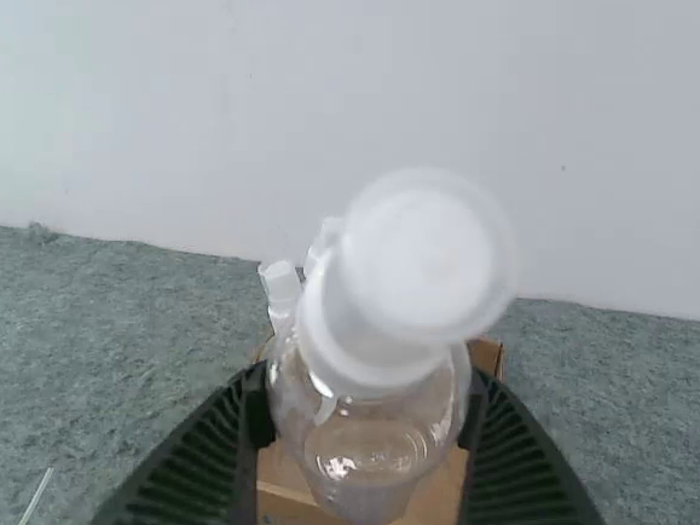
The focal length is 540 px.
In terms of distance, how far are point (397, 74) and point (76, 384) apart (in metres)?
0.338

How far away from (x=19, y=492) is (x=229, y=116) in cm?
32.4

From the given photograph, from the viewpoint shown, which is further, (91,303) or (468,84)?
(91,303)

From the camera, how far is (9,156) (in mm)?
564

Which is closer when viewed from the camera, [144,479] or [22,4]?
[144,479]

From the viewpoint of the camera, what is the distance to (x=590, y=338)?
1.509ft

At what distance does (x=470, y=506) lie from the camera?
8.7cm

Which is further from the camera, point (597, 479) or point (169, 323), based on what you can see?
point (169, 323)

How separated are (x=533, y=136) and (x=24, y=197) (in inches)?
20.07

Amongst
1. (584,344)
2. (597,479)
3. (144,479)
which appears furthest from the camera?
(584,344)

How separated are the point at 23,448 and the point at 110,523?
34.2cm

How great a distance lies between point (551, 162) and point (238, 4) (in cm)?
28.3

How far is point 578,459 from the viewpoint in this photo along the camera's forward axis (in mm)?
353

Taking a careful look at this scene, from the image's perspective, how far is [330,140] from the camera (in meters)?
0.480

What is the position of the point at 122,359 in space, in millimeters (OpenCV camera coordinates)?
(-175, 75, 428)

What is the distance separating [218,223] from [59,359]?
19.0 centimetres

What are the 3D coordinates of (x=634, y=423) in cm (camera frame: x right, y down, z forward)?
(20.2, 11.5, 38.0)

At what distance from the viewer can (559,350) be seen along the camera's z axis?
0.446m

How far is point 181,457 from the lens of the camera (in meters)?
0.088

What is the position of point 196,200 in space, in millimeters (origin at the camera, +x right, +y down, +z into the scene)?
(-150, -61, 542)

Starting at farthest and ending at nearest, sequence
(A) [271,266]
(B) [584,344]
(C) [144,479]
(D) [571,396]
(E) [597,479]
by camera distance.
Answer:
(B) [584,344], (D) [571,396], (E) [597,479], (A) [271,266], (C) [144,479]

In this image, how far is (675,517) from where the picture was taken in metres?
0.317

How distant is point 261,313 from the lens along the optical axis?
481mm
